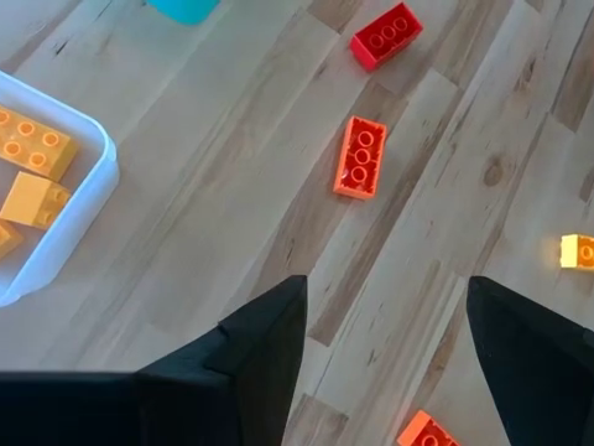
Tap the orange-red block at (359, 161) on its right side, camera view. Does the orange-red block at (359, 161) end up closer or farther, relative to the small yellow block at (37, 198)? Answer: closer
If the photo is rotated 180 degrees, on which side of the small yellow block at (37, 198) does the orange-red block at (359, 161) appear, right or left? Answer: left
